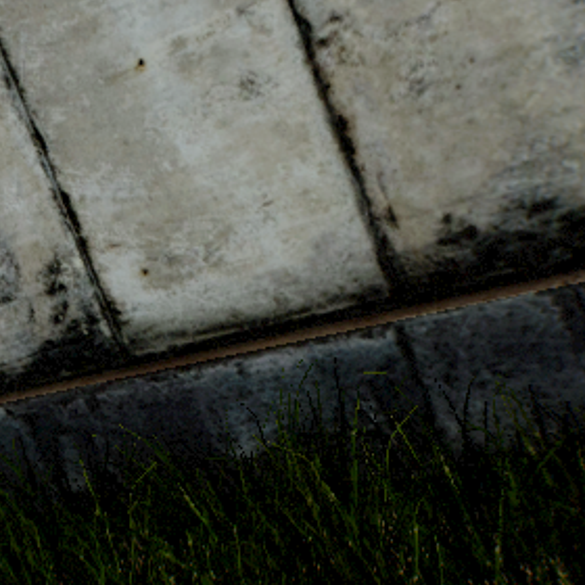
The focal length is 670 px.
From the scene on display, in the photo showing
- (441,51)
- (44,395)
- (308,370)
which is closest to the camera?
(441,51)

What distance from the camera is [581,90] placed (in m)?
2.29

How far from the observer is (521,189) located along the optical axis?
2.45m

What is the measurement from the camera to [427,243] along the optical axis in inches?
102

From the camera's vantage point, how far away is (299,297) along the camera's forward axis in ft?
9.04

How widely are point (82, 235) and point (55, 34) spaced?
872 millimetres

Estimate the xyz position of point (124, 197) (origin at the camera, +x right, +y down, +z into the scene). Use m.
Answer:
(-0.71, -0.40, 2.73)

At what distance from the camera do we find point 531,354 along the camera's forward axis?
2633 millimetres

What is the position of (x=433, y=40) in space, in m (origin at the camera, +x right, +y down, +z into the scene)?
(0.47, -0.86, 2.30)

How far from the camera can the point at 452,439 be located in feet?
9.27

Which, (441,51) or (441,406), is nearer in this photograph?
(441,51)

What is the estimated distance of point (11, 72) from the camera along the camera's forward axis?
2597 millimetres

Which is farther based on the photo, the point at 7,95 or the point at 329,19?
the point at 7,95

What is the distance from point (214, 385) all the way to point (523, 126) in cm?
157

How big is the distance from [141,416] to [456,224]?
1.60 metres

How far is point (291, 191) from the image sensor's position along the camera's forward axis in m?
2.59

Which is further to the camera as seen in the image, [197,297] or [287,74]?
[197,297]

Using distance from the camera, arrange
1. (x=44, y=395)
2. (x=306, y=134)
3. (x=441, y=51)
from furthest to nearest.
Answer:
(x=44, y=395) → (x=306, y=134) → (x=441, y=51)

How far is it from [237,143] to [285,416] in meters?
1.16

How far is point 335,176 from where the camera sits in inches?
99.9

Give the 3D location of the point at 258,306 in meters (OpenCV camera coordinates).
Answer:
(-0.15, 0.05, 2.81)

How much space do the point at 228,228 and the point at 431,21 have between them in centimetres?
107

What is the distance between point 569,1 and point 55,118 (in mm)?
1924
